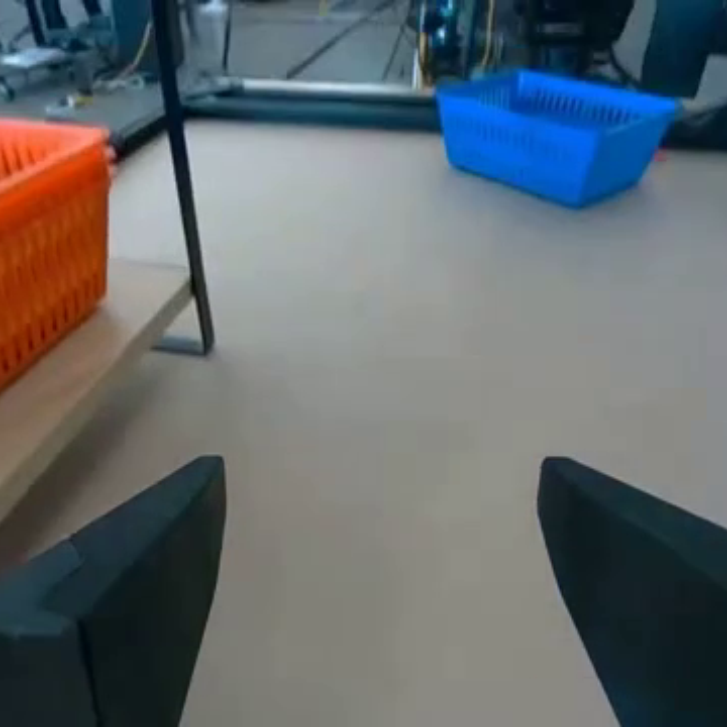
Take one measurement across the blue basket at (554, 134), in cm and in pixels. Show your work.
Actual span ≈ 16.3 cm
Edges: (440, 115), (650, 159)
Span in pixels = √((650 − 440)² + (159 − 115)²) = 215 px
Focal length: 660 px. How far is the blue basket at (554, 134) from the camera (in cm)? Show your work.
Depth = focal length × actual span ÷ span in pixels = 660 × 16.3 ÷ 215 = 50.0 cm
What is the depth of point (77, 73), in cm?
374.4
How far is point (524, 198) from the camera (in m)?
0.498
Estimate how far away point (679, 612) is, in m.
0.071
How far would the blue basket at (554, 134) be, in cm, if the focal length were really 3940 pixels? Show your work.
Depth = focal length × actual span ÷ span in pixels = 3940 × 16.3 ÷ 215 = 298.7 cm
